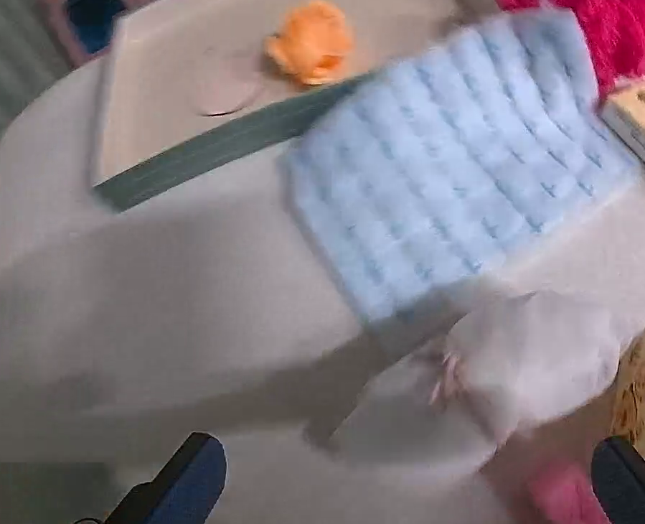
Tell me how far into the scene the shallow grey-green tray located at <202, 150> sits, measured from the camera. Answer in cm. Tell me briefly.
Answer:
26.0 centimetres or so.
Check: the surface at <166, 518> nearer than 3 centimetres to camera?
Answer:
No
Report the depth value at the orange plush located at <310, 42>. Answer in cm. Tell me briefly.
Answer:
That's 25.4 centimetres.
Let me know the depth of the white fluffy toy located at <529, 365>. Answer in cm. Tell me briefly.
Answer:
Around 13.7 centimetres.
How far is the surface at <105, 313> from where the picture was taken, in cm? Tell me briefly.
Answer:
I'd say 25.8 centimetres.
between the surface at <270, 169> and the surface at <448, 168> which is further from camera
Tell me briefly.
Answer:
The surface at <270, 169> is the more distant one.
